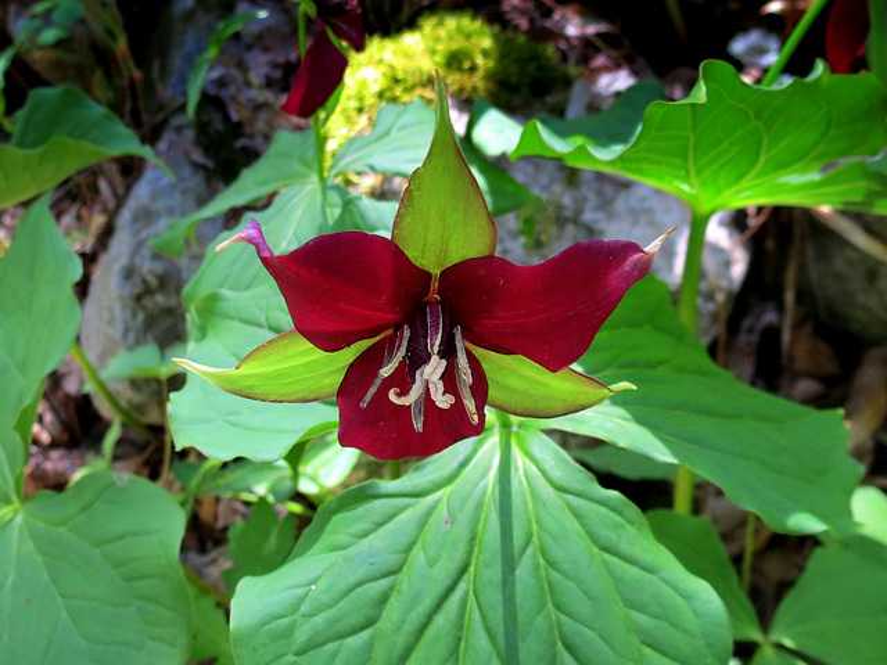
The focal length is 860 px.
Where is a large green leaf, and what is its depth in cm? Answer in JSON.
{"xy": [714, 421], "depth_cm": 16.6}
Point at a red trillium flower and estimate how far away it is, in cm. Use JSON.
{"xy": [431, 319], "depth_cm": 12.5}
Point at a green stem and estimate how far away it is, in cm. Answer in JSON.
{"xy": [692, 326], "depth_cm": 19.7}
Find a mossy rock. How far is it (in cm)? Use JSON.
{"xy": [458, 65], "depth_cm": 27.4}
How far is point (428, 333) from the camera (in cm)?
12.5
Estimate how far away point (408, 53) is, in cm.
27.4
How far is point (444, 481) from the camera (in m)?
0.15
